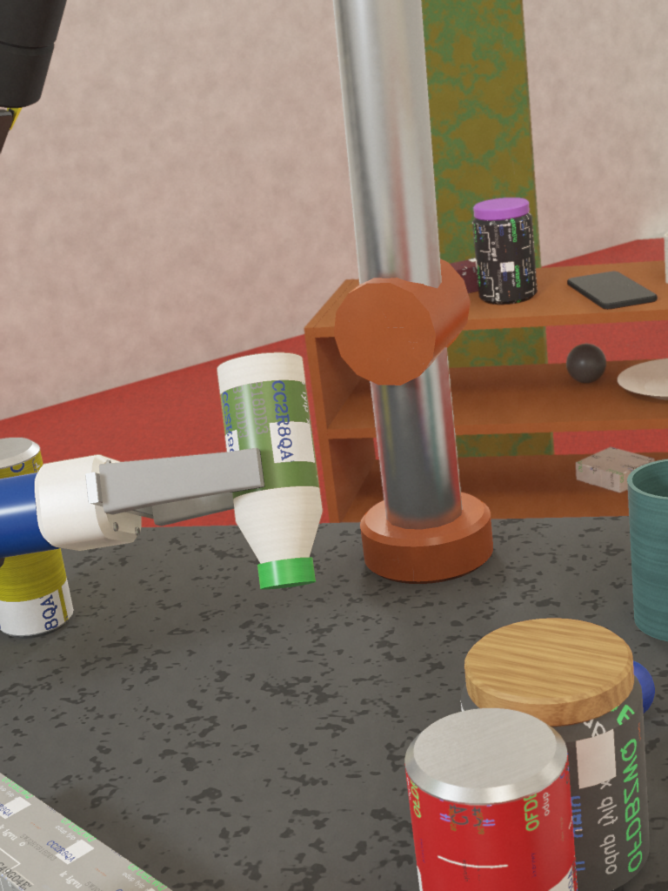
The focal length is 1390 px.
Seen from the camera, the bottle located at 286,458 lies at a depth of 0.737 m.
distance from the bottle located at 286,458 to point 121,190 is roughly 3.466 m
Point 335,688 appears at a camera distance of 0.861 m.
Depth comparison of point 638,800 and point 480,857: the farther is point 638,800.
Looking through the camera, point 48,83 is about 3.880 m away.
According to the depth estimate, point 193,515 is 0.799 m from the camera.
